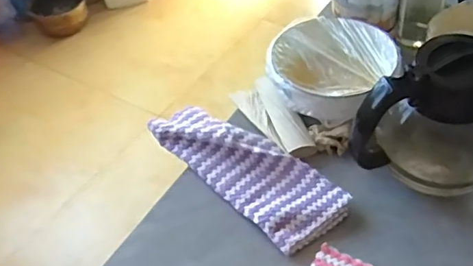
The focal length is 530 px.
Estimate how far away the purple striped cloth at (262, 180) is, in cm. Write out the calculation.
Opposite edges: (185, 108), (326, 232)
Real span ≈ 23.7 cm
Span in pixels = √((326 − 185)² + (232 − 108)²) = 188 px
Distance = focal length × real span / span in pixels = 530 × 23.7 / 188 = 66.8 cm
